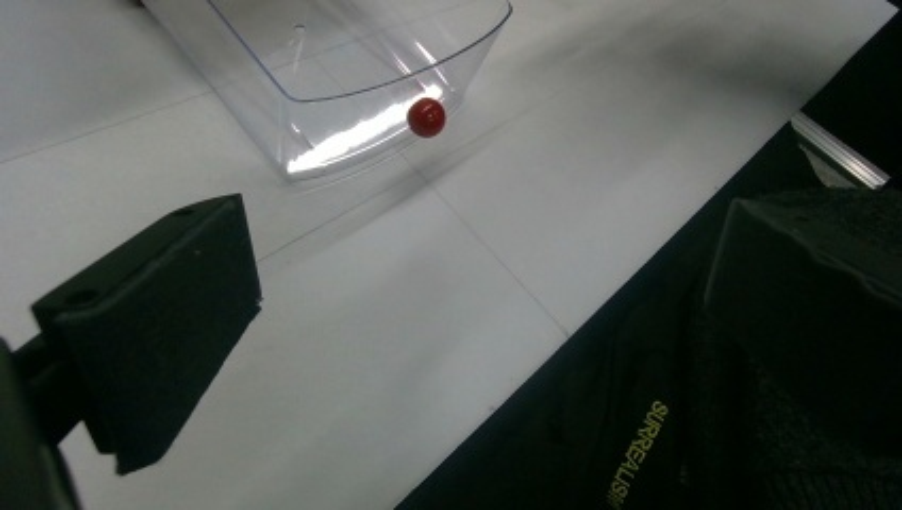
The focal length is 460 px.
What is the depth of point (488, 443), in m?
0.19
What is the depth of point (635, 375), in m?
0.26
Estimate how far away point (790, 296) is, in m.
0.07
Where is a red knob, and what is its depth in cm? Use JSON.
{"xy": [426, 111], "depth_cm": 20.0}
